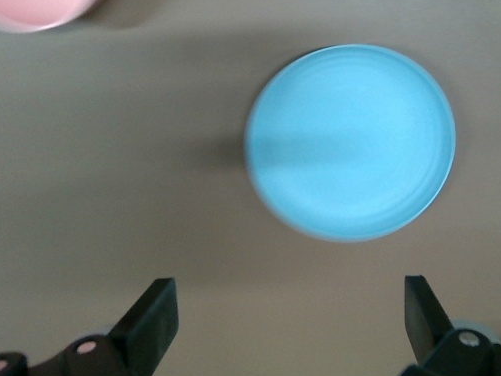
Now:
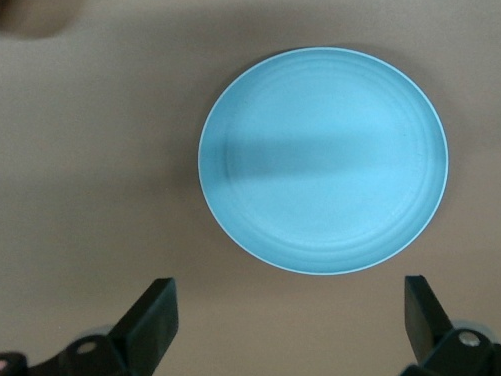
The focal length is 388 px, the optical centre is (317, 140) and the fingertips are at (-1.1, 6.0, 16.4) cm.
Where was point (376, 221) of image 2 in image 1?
[391, 196]
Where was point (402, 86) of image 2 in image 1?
[418, 80]
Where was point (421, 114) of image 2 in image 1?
[432, 105]
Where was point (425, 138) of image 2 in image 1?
[435, 125]
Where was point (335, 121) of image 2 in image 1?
[360, 109]
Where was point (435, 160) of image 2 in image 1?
[443, 144]
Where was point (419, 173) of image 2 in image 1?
[429, 154]
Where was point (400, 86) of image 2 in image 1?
[417, 80]
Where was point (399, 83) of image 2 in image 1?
[416, 78]
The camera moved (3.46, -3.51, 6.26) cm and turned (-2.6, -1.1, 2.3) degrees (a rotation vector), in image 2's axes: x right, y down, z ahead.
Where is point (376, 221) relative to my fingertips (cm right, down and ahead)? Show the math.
Same point in image 1: (391, 196)
Lens distortion: small
Corrected for the turn = (391, 196) rotated by (2.6, 1.1, -2.3) degrees = (400, 175)
Parallax in y = 175 - 221 = -46 px
Pixels from centre = 175 - 140 = 35 px
Depth = (focal length * move down - pixels from centre * move ahead) / parallax = (388 * (-3.51) - 35 * 6.26) / (-46) = (-1361.88 - 219.1) / (-46) = -1580.98 / (-46) = 34.4 cm
Right of the camera = (x - centre x) * depth / focal length = (376 - 317) * 34.4 / 388 = 5.2 cm
Down from the camera = (y - centre y) * depth / focal length = (221 - 140) * 34.4 / 388 = 7.2 cm
Offset = (right, down, depth) - fingertips = (5.2, 7.2, 34.4) - (-1.1, 6.0, 16.4) = (6.3, 1.2, 18.0) cm
Between the fingers? no
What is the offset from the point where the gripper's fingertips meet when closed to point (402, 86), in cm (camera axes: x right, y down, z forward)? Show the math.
Same point in image 1: (418, 80)
Lens distortion: small
Corrected for the turn = (418, 80) rotated by (2.6, 1.1, -2.3) degrees = (424, 57)
Parallax in y = 57 - 86 = -29 px
Pixels from centre = 57 - 140 = -83 px
Depth = (focal length * move down - pixels from centre * move ahead) / parallax = (388 * (-3.51) - (-83) * 6.26) / (-29) = (-1361.88 - (-519.58)) / (-29) = -842.3 / (-29) = 29.0 cm
Right of the camera = (x - centre x) * depth / focal length = (402 - 317) * 29.0 / 388 = 6.4 cm
Down from the camera = (y - centre y) * depth / focal length = (86 - 140) * 29.0 / 388 = -4.0 cm
Offset = (right, down, depth) - fingertips = (6.4, -4.0, 29.0) - (-1.1, 6.0, 16.4) = (7.5, -10.0, 12.6) cm
Between the fingers? no
